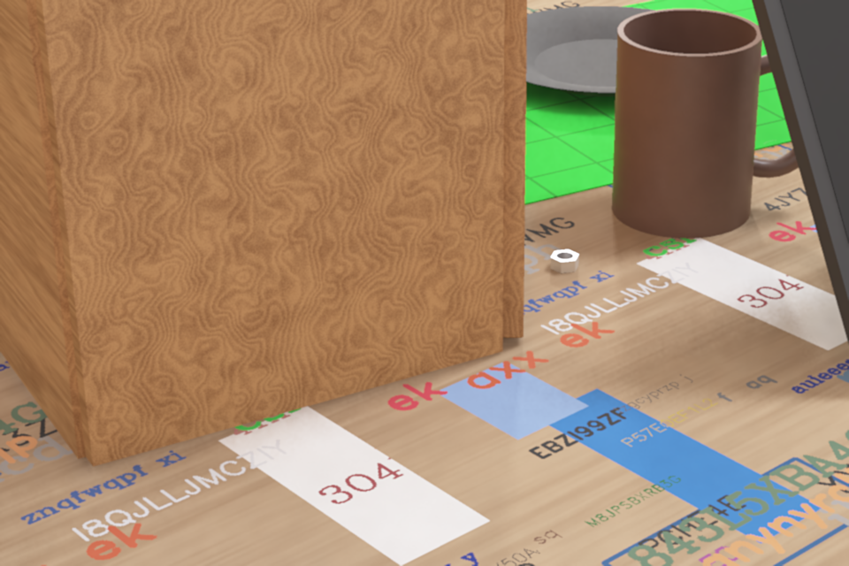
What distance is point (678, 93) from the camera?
3.155 ft

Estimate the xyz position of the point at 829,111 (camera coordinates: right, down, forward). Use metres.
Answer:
(0.182, -0.077, 0.849)

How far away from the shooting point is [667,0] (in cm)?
134.6

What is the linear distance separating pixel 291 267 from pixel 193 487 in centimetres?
10.3

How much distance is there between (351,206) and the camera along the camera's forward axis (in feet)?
2.672

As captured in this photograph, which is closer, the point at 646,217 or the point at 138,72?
the point at 138,72

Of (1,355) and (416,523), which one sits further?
(1,355)

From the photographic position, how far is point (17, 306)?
2.767 feet

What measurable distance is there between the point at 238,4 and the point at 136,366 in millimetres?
159

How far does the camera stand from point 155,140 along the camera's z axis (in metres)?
0.756

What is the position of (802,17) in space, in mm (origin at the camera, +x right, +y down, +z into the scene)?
(169, -119, 847)

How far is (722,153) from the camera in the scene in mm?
979

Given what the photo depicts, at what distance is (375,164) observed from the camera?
0.812 metres

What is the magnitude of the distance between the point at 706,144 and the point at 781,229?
70 millimetres

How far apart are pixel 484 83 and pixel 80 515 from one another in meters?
0.251

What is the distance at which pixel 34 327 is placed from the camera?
824 millimetres
